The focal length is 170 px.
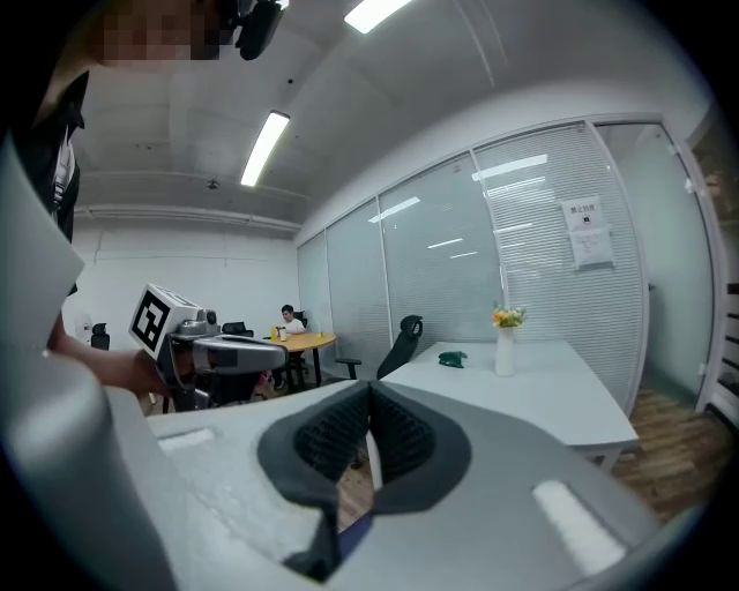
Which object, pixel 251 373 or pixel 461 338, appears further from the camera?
pixel 461 338

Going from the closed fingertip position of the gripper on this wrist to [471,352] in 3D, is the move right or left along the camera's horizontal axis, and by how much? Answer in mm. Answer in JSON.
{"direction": "right", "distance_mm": 684}

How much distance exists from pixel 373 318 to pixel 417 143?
2.063 metres

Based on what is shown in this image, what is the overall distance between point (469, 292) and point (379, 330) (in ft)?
3.416

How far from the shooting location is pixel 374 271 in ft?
6.422

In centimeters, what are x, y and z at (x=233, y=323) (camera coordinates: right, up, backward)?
(-189.4, -39.3, -196.6)

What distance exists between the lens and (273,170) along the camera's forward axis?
247.0 centimetres

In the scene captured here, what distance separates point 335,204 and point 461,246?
6.499 ft

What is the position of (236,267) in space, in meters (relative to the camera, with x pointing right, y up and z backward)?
(-2.383, 0.482, -2.533)

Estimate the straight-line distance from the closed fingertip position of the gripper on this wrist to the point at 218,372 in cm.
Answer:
14.7

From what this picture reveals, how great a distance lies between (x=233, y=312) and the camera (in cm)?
243.3

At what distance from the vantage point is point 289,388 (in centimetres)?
210.0

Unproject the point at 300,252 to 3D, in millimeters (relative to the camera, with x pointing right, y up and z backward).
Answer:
(-1413, 835, -3181)

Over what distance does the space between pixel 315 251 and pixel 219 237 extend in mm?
1784

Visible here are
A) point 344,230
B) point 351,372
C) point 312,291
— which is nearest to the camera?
point 351,372

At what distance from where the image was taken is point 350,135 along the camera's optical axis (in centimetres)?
209.1

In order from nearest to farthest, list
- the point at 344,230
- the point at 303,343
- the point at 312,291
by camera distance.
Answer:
the point at 303,343, the point at 344,230, the point at 312,291

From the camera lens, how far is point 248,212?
267.0cm

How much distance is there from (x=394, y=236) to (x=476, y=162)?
1.061 metres

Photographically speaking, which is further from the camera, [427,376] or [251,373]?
[427,376]

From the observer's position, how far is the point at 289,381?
2.113 m

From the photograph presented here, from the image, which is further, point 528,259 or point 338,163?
point 338,163

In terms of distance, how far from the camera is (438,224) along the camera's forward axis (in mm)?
1456

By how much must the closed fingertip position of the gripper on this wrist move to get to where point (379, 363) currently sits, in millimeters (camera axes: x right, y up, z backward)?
(79, -745, -1837)

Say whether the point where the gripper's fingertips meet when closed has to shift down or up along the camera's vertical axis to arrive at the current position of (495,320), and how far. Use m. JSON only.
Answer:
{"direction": "down", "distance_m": 0.065}

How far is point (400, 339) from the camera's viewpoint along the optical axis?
1.440 metres

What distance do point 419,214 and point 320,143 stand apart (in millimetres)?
2129
